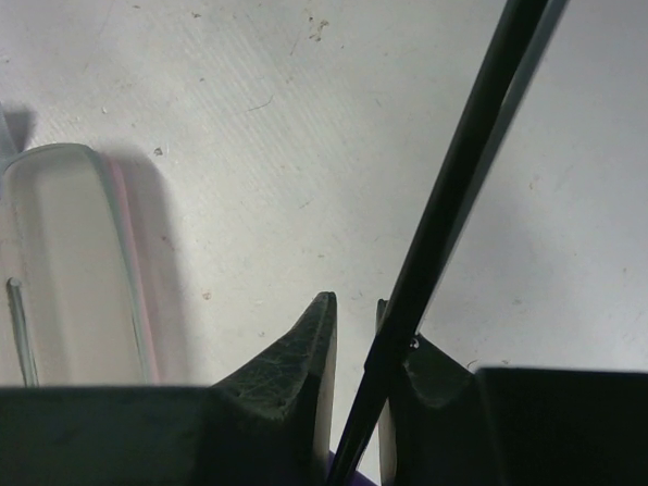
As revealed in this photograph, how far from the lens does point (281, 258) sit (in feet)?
1.01

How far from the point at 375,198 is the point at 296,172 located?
5.5 centimetres

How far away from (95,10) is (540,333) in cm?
35.9

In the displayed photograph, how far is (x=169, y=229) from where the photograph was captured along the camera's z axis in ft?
0.98

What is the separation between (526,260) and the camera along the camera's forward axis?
331 mm

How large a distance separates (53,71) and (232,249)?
0.14m

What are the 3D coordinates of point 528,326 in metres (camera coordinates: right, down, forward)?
(0.152, 0.062, 0.337)

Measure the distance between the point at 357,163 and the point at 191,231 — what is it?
0.369ft

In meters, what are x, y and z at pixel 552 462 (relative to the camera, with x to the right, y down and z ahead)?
(0.015, 0.014, 0.029)

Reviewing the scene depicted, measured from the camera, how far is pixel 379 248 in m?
0.32

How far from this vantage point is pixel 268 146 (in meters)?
0.30

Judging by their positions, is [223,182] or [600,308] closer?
[223,182]

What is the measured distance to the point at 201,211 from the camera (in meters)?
0.30

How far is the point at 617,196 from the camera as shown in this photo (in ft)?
1.10

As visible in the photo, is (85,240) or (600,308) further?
(600,308)

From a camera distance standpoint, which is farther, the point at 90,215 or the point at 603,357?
the point at 603,357

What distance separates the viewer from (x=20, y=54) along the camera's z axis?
0.28 meters

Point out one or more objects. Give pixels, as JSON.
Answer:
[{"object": "shaft", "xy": [461, 174]}]
